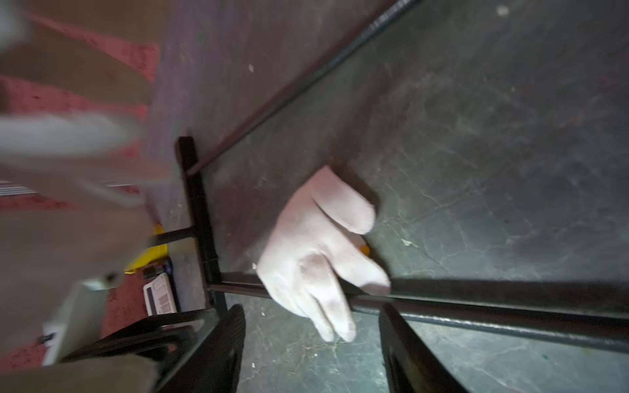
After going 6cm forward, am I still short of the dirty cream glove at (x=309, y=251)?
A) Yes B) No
A
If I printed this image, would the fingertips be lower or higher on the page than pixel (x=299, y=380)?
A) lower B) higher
B
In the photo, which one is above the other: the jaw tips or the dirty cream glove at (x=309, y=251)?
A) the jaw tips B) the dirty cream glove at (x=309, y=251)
B
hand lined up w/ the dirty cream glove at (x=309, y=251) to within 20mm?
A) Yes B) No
B
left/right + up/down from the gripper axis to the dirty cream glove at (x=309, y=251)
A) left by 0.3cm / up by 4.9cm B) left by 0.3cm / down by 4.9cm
B
